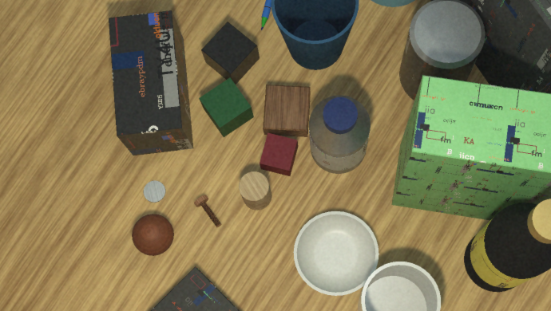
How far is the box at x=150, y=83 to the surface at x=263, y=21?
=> 6.0 inches
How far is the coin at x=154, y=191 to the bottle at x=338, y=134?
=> 8.2 inches
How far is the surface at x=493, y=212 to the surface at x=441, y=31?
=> 6.9 inches
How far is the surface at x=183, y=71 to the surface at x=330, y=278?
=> 9.8 inches
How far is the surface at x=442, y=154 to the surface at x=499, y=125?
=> 1.9 inches
